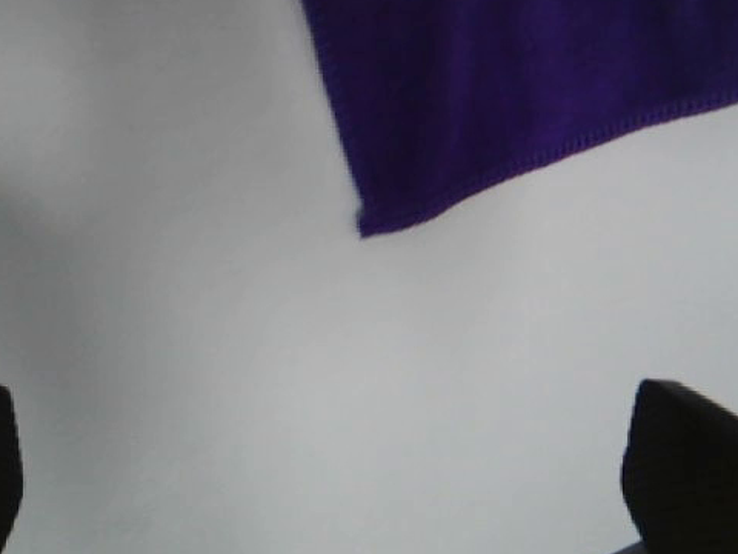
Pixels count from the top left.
the camera and the spot at column 569, row 419 more than 0.4 meters apart?
nope
Can you tell how far the spot at column 701, row 97 is from the camera?
0.232 meters
From where the camera sits, does the spot at column 614, row 400 lie nearer than the spot at column 86, row 543?
nope
